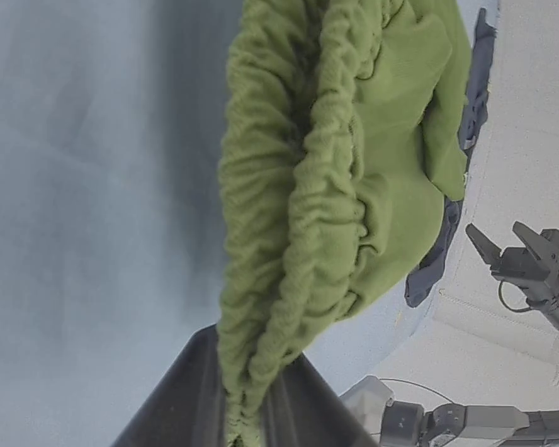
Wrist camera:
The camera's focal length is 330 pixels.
The photo places the spot at pixel column 21, row 0 at a depth of 5.0 centimetres.
Between the spot at pixel column 482, row 330 and the spot at pixel column 141, row 363, the nearer to the camera turns out to be the spot at pixel column 141, row 363.
The distance from the camera to the spot at pixel column 11, row 198 is 6.7 centimetres.
The spot at pixel column 525, row 99 is more remote from the camera than the spot at pixel column 6, row 368 by 77.1 centimetres.
From the spot at pixel column 14, row 399 to the spot at pixel column 11, row 198 it is 6.9 centimetres.
